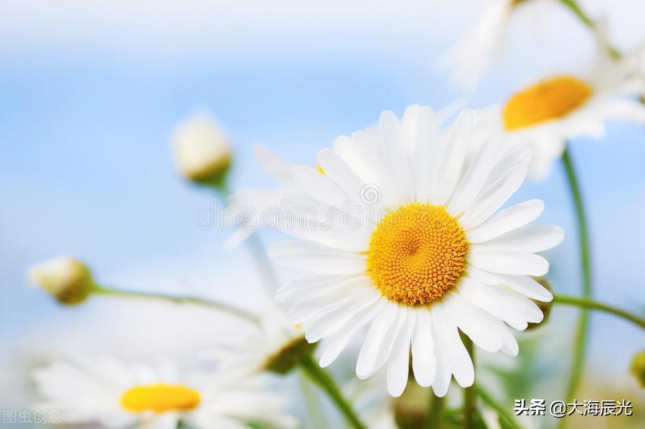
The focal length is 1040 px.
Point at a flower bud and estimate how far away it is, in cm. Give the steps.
Location: (202, 149)
Edges: (192, 116), (212, 184)
Span in the image = √((212 - 192)² + (184 - 116)²) = 71 px
Actual span ≈ 1.4 cm
Depth = focal length · actual span / span in the image = 1040 · 1.4 / 71 = 20.5 cm
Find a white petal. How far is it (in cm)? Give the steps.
Location: (316, 258)
Edges: (268, 252), (366, 265)
Span in the image = √((366 - 268)² + (265 - 252)²) = 99 px
Actual span ≈ 1.3 cm
Depth = focal length · actual span / span in the image = 1040 · 1.3 / 99 = 13.7 cm
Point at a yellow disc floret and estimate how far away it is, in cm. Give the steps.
Location: (417, 253)
Edges: (384, 295), (448, 213)
Span in the image = √((448 - 384)² + (295 - 213)²) = 104 px
Actual span ≈ 1.4 cm
Depth = focal length · actual span / span in the image = 1040 · 1.4 / 104 = 14.0 cm
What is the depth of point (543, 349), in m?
0.216
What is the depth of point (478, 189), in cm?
13.5
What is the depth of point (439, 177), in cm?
13.8
